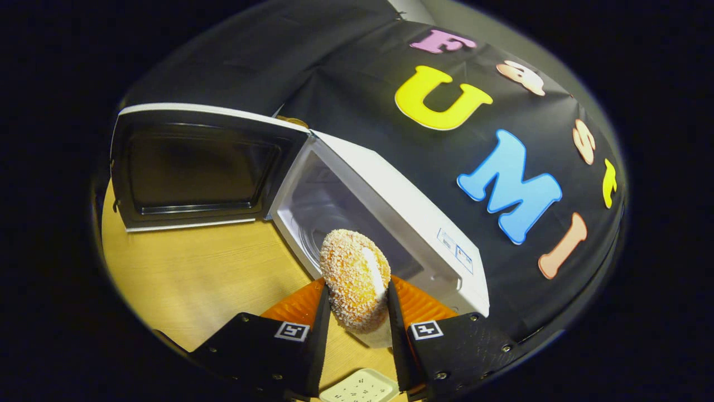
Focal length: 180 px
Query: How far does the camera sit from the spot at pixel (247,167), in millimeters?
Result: 246 millimeters
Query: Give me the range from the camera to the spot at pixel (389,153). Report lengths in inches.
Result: 22.8 inches
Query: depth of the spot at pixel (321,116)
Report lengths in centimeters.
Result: 63.8 centimeters
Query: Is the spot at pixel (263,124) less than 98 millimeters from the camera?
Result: no
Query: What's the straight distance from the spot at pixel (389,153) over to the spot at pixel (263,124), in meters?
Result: 0.460 meters
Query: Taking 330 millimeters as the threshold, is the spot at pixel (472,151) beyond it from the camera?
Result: yes
